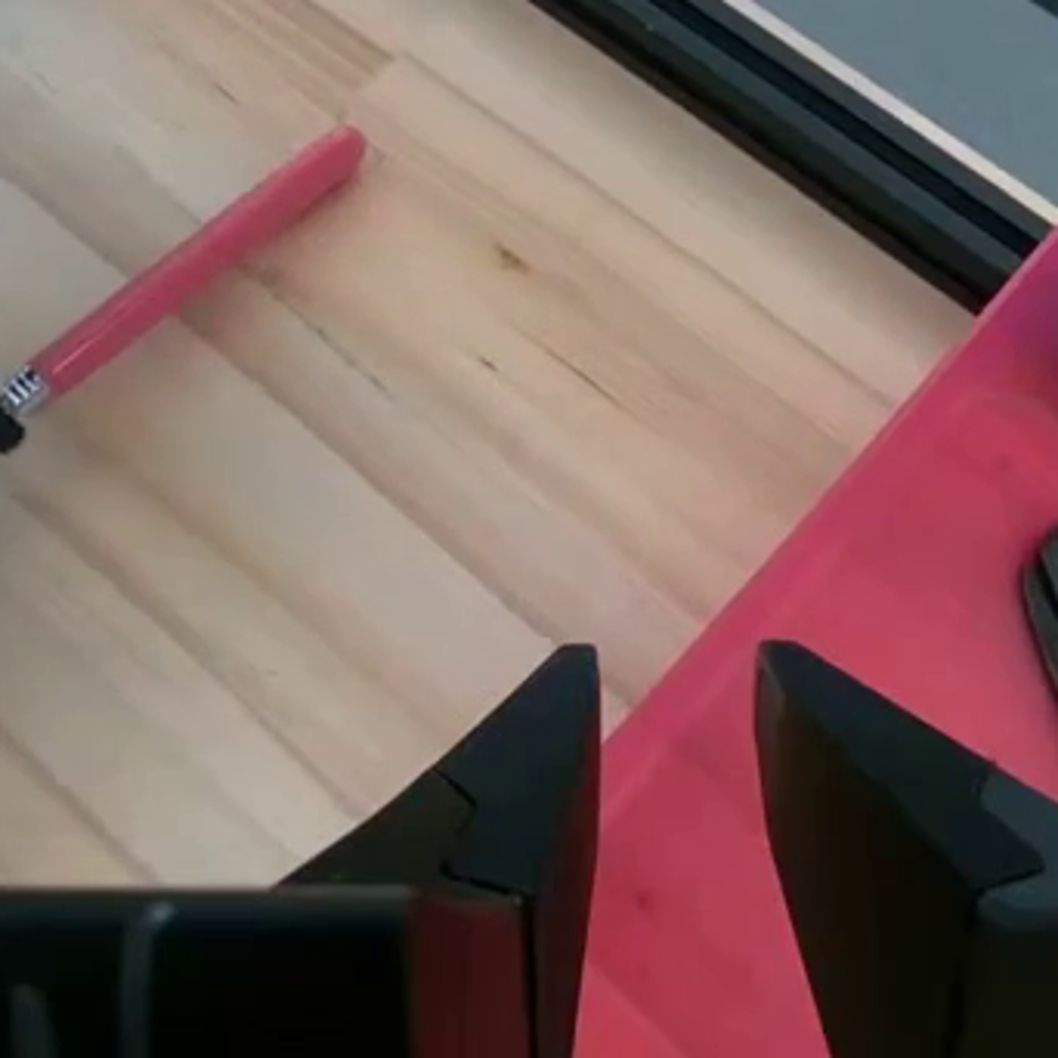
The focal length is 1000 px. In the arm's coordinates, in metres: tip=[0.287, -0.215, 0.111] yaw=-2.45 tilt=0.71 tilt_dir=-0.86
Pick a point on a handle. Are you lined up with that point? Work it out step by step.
Handle: pixel (273, 205)
Going straight down, the gripper lands at: (648, 771)
Offset right in the picture ≈ -0.093 m
Offset up in the picture ≈ 0.137 m
Picture right, in the arm's axes = (cos(yaw), sin(yaw)) = (cos(-2.45), sin(-2.45)) = (-0.770, -0.638)
Picture up, in the arm's axes = (-sin(yaw), cos(yaw)) = (0.638, -0.770)
Move = offset right * picture right + offset up * picture up = -0.093 * (-0.770, -0.638) + 0.137 * (0.638, -0.770) = (0.159, -0.046) m
New position = tip + move = (0.287, -0.215) + (0.159, -0.046) = (0.446, -0.261) m
Length of the move = sqrt(0.159^2 + (-0.046)^2) = 0.166 m
Lined up (within 0.02 m)? 0.166 >= 0.02, so no
